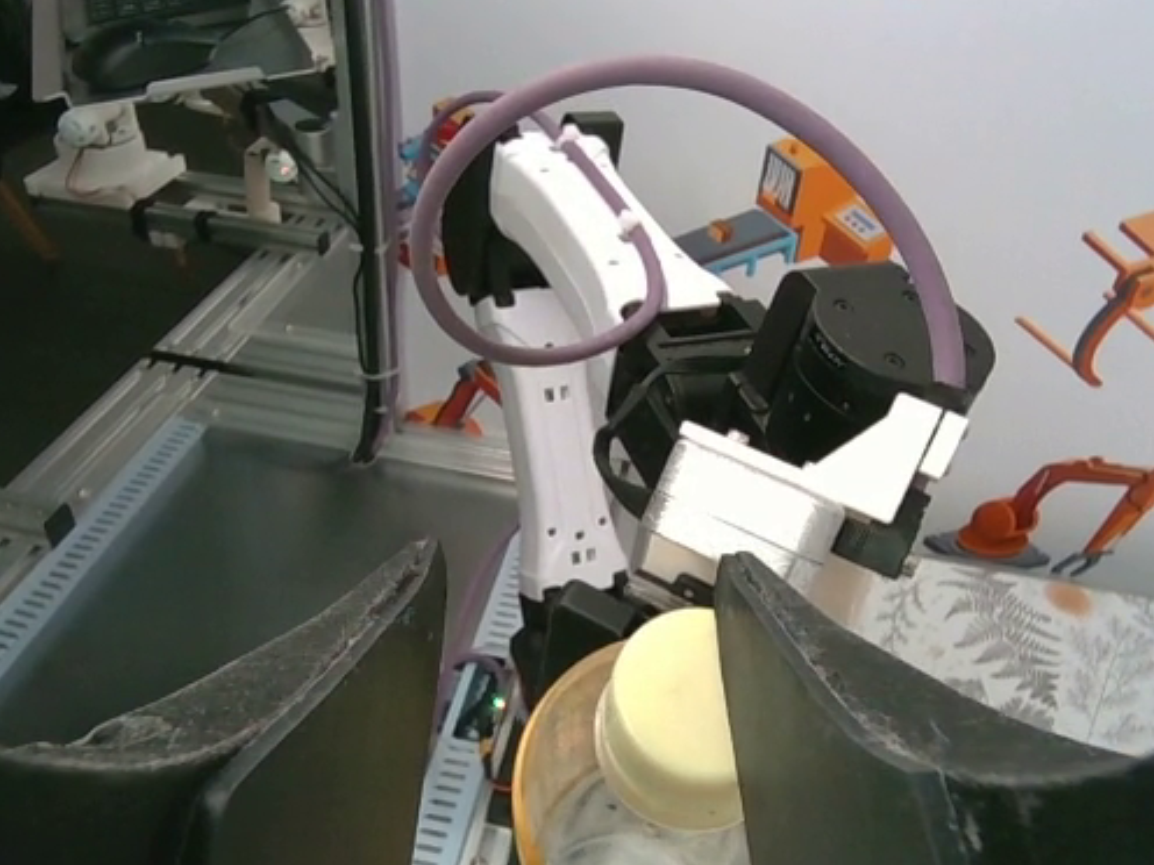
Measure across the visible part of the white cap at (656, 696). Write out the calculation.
True span ≈ 3.2 cm
Endpoints: (646, 624), (675, 829)
Span in pixels = √((675 - 646)² + (829 - 624)²) = 207 px
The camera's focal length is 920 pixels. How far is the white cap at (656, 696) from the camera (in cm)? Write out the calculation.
Distance = focal length × true span / span in pixels = 920 × 3.2 / 207 = 14.2 cm
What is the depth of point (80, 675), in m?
0.688
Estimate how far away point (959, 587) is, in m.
0.834
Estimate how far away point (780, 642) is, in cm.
10.2
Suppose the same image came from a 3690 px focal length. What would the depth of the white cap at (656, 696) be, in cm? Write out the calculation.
Distance = focal length × true span / span in pixels = 3690 × 3.2 / 207 = 57.0 cm
